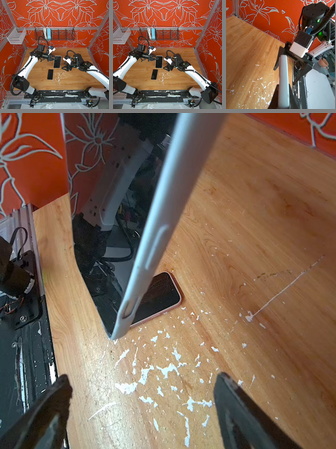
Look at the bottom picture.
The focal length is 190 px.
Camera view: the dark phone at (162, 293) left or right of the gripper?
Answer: right
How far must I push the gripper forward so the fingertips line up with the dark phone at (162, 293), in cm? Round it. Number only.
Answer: 25
